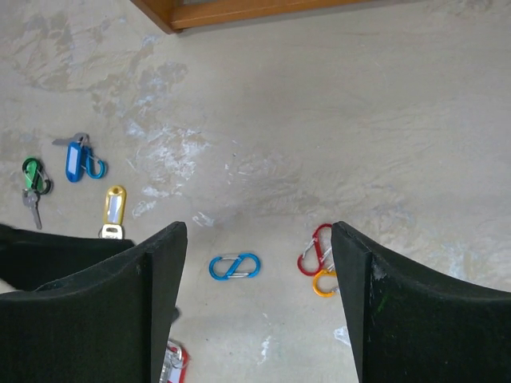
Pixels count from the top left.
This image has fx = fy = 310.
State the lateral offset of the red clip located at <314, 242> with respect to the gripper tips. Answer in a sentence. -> The side-to-side move that centers the gripper on the red clip located at <314, 242> is 5.0 centimeters to the right.
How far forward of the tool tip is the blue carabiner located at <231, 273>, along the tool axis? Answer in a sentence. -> The axial distance from the jaws to the blue carabiner located at <231, 273> is 5.1 centimeters.
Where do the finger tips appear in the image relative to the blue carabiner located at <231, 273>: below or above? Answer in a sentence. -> In the image, the finger tips are above the blue carabiner located at <231, 273>.
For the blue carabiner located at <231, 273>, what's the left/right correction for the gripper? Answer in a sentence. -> The sideways correction needed to align the end effector with the blue carabiner located at <231, 273> is 2.7 centimeters to the left.
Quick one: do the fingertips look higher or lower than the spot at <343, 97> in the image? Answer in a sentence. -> The fingertips are lower in the image.
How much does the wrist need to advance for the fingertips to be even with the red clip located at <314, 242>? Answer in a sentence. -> Only counting the approach direction, the red clip located at <314, 242> is forward of the fingertip plane by 6.1 centimeters.
